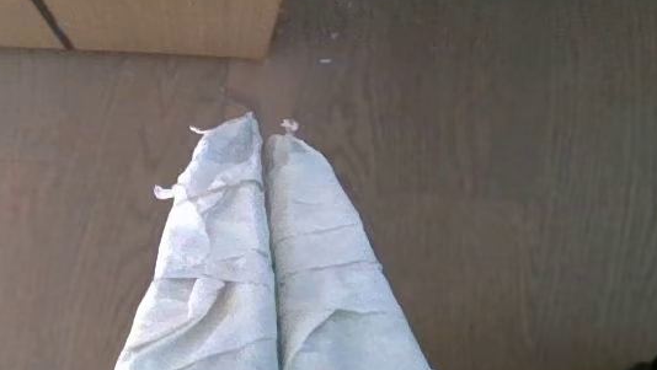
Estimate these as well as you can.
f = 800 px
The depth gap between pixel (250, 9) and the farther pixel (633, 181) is 7.7 inches.
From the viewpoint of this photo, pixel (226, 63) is 27.0 inches away.
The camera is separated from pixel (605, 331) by 28.2 inches.
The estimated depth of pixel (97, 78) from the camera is 26.1 inches.
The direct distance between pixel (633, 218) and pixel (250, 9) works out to 15.2 inches.
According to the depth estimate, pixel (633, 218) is 28.7 inches from the camera.
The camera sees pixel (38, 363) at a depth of 25.1 inches.
